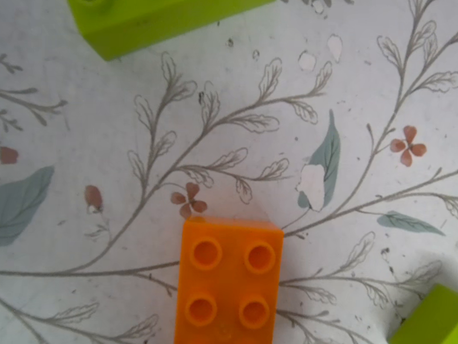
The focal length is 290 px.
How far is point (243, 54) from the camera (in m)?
0.099
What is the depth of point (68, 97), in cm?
9.4
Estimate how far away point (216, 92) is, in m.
0.099
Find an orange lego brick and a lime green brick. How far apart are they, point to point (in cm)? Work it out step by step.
Orange lego brick: pixel (232, 251), depth ~ 8.5 cm
Lime green brick: pixel (451, 342), depth ~ 9.7 cm
Offset across the image ~ 8.0 cm
Depth offset = 9.7 - 8.5 = 1.2 cm
Distance = sqrt(offset across the image**2 + depth offset**2) = sqrt(8.0**2 + 1.2**2) = 8.1 cm
